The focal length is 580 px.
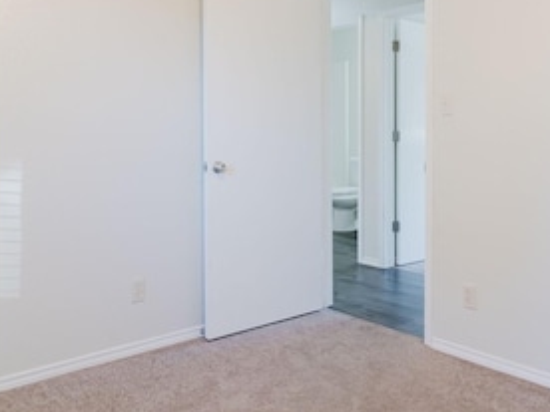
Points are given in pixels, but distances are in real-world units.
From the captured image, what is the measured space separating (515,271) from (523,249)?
4.6 inches

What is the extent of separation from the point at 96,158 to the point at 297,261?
1383 mm

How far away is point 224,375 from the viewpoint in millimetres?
2856

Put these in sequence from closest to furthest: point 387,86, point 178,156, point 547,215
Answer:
point 547,215
point 178,156
point 387,86

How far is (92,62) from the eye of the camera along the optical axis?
2853mm

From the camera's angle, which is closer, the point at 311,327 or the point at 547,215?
the point at 547,215

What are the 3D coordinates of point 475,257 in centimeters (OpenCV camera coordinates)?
(102, 25, 291)

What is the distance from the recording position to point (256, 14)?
10.8 ft

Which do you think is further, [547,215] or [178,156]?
[178,156]

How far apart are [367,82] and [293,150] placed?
1.66 m

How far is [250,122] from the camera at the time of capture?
3.33 metres

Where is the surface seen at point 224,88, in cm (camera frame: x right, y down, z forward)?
(-28, -67, 321)

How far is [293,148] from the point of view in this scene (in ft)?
11.6

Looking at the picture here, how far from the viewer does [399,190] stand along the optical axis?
4.91 meters

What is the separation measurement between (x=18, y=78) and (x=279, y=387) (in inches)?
72.5

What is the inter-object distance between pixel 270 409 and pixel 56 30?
6.49ft

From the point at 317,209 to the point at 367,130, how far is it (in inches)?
58.2

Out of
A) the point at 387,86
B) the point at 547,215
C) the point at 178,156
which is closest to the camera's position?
the point at 547,215

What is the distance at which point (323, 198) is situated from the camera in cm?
376

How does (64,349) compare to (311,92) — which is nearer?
(64,349)

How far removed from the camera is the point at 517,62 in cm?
262

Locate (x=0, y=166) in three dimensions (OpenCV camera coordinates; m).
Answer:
(-1.22, -0.19, 2.64)

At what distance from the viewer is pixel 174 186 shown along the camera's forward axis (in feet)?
10.5
